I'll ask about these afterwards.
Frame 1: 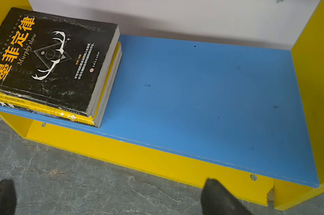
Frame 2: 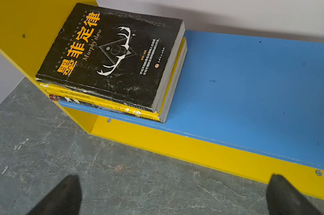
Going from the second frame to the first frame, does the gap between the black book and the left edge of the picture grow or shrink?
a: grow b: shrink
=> b
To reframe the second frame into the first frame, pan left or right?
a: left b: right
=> b
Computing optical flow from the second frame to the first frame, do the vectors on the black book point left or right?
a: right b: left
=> b
